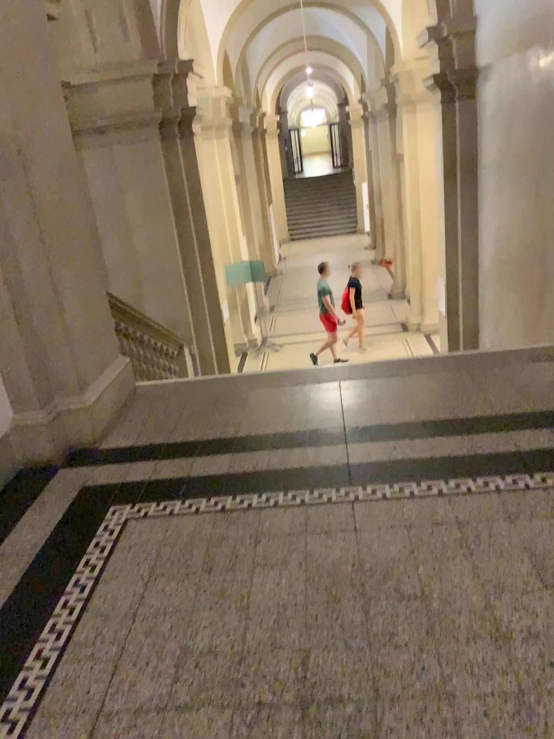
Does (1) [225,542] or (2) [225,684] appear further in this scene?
(1) [225,542]

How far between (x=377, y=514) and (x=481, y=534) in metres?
0.42

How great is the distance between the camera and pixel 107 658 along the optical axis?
78.1 inches

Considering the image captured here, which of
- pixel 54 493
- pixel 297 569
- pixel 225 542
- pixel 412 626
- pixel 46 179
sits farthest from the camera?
pixel 46 179

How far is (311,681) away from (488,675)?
1.66 ft

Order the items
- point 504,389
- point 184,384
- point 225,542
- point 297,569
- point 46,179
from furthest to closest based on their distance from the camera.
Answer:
point 184,384 > point 504,389 > point 46,179 > point 225,542 > point 297,569

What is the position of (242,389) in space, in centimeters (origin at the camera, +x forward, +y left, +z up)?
(406, 22, -19)

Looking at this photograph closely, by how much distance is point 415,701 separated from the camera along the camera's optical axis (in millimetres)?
1698

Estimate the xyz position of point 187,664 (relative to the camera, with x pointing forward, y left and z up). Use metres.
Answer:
(1.92, 0.28, -0.95)

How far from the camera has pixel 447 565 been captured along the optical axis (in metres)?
2.21

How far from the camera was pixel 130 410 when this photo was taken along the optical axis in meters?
3.94

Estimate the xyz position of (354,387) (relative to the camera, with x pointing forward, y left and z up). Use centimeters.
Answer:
(388, -50, -16)

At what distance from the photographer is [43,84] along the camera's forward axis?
3.38 meters

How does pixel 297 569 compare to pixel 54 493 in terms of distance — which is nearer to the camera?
pixel 297 569

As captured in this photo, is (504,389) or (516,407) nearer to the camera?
(516,407)

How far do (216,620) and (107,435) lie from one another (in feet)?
5.96

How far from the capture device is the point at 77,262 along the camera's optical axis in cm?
351

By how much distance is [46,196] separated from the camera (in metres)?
3.32

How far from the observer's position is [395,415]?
3449 millimetres

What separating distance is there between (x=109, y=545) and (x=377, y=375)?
2082 millimetres

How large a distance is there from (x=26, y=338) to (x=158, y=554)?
1.45 metres

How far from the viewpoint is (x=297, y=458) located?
10.3ft

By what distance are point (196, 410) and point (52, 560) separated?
1479mm
